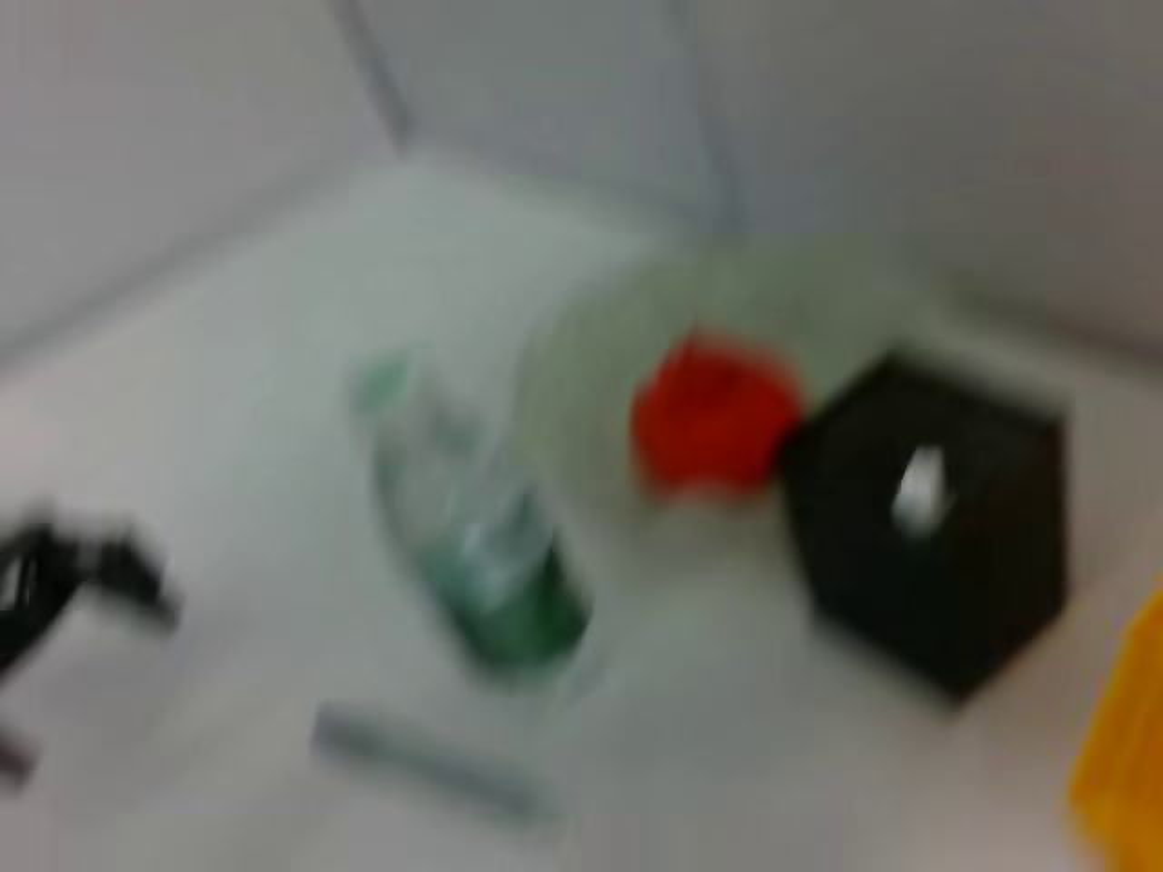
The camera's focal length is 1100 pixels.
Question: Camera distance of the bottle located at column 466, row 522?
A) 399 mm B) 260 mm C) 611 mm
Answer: A

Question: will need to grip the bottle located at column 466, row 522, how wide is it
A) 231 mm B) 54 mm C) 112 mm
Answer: B

